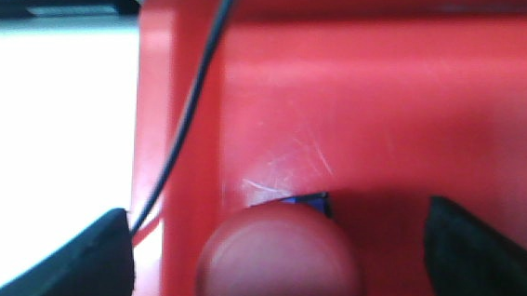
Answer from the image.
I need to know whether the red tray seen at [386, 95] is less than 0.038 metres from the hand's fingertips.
No
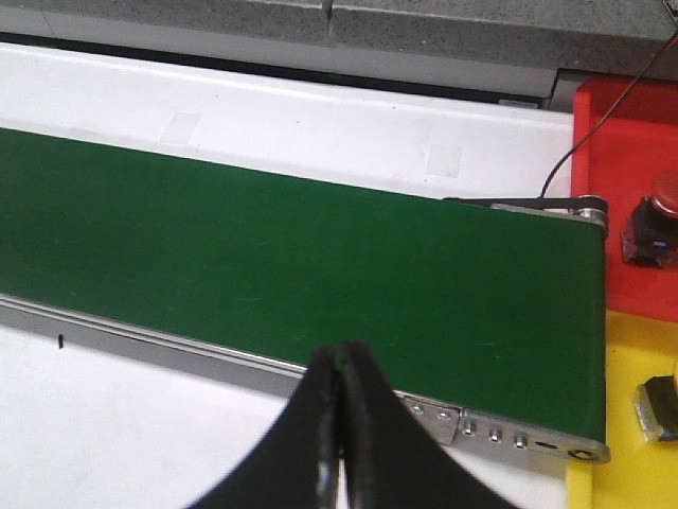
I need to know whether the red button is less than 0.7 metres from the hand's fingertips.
Yes
